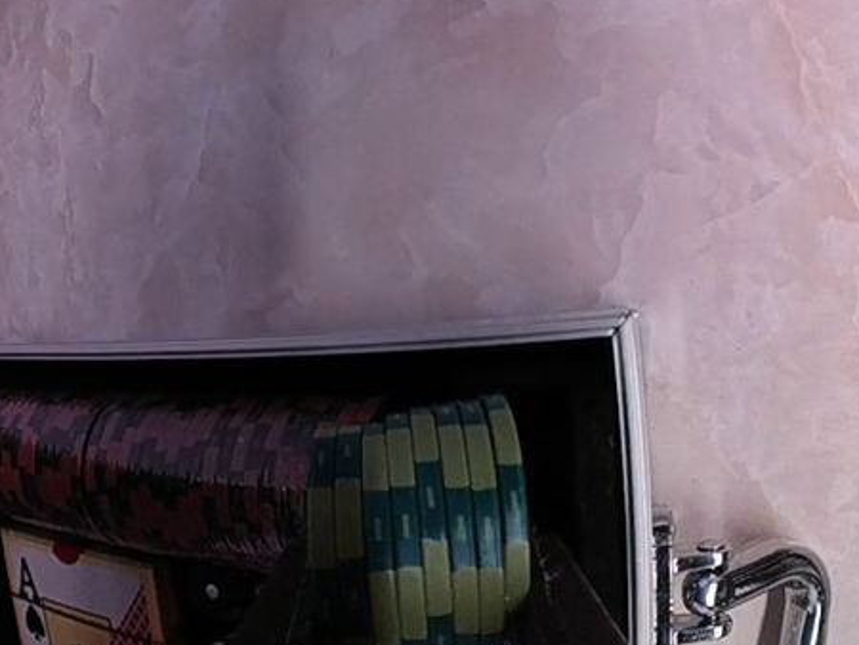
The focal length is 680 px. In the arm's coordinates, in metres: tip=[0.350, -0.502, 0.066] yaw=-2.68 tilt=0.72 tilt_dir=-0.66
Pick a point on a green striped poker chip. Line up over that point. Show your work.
Green striped poker chip: pixel (457, 479)
Spot straight below the gripper: (423, 565)
Gap right in the image ≈ 0.010 m
Gap up in the image ≈ 0.017 m
Image right, in the arm's axes = (cos(yaw), sin(yaw)) = (cos(-2.68), sin(-2.68)) = (-0.895, -0.445)
Image up, in the arm's axes = (-sin(yaw), cos(yaw)) = (0.445, -0.895)
Move = gap right · image right + gap up · image up = 0.010 · (-0.895, -0.445) + 0.017 · (0.445, -0.895) = (-0.001, -0.020) m
New position = tip + move = (0.350, -0.502) + (-0.001, -0.020) = (0.349, -0.522) m
Distance to move = √((-0.001)² + (-0.020)²) = 0.02002 m
Already lined up (within 0.02 m)? 0.02002 ≥ 0.02, so no
